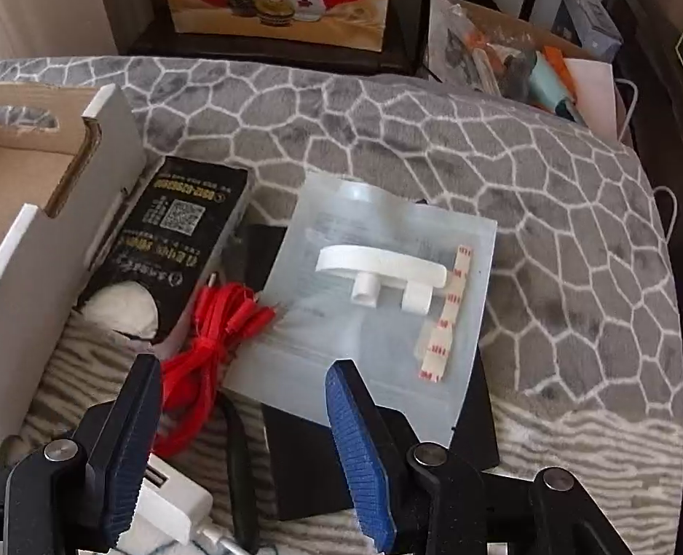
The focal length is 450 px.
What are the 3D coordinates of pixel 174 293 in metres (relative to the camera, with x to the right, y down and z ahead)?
(-0.072, 0.008, 0.185)

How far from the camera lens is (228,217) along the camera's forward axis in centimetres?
20.9

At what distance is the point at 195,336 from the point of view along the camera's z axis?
18.6 cm

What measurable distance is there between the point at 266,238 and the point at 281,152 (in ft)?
0.21

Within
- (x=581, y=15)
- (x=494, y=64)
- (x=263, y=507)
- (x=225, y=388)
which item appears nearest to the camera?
(x=263, y=507)

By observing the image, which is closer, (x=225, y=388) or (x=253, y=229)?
(x=225, y=388)

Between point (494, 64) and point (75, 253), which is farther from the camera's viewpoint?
point (494, 64)

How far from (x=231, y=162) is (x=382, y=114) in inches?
4.12

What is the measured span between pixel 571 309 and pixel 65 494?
247mm

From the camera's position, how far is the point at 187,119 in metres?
0.26

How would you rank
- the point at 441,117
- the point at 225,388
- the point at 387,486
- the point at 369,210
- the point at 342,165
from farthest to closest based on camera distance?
the point at 441,117 → the point at 342,165 → the point at 369,210 → the point at 225,388 → the point at 387,486

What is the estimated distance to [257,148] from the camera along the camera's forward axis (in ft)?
0.84

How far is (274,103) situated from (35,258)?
0.597 feet

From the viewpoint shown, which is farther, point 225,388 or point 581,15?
point 581,15

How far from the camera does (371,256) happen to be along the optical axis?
0.20 m

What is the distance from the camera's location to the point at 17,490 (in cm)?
5.4

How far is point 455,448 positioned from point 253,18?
612 mm

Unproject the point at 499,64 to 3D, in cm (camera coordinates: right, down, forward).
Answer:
(24.6, -29.9, 57.4)

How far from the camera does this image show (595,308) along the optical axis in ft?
0.77

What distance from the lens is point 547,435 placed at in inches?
7.79

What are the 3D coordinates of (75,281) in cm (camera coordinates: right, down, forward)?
(-12.8, 0.3, 18.9)

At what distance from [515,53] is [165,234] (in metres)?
0.60

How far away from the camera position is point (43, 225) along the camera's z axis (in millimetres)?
155
